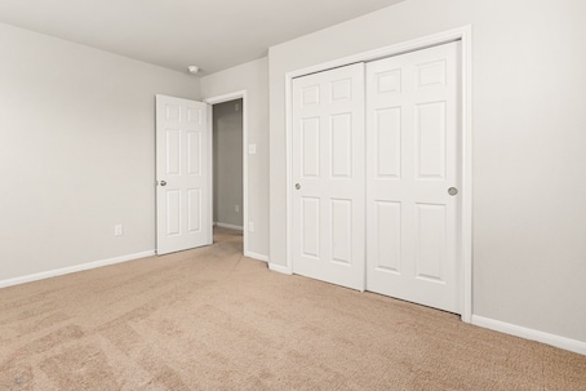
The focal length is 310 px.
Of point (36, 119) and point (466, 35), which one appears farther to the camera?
point (36, 119)

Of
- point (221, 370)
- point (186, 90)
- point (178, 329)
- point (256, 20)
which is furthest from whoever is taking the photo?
point (186, 90)

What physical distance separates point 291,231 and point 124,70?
2.78 m

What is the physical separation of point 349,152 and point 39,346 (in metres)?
2.77

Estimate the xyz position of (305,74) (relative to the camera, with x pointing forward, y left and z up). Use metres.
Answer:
(3.21, -0.10, 1.27)

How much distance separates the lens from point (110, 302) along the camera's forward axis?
8.27ft

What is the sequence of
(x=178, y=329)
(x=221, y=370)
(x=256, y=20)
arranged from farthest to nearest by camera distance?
1. (x=256, y=20)
2. (x=178, y=329)
3. (x=221, y=370)

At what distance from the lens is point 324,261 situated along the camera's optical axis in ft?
10.6

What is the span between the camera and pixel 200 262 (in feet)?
12.1

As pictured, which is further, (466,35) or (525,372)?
(466,35)

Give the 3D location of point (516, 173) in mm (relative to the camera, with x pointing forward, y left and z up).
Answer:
(2322, -1478, 165)

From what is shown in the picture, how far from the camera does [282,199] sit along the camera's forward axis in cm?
348

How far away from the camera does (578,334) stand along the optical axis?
87.4 inches

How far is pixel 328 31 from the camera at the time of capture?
3016 millimetres

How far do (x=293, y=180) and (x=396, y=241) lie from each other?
117cm

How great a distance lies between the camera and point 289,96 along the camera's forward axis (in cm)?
330

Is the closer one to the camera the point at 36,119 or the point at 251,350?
the point at 251,350

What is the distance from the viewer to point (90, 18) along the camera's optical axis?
8.27ft

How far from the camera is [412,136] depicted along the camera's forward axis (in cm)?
269

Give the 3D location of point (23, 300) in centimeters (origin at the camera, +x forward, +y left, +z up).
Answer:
(246, 230, -89)

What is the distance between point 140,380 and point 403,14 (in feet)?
10.4

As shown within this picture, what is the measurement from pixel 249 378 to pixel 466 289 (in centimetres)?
170

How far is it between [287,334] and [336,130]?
6.08ft
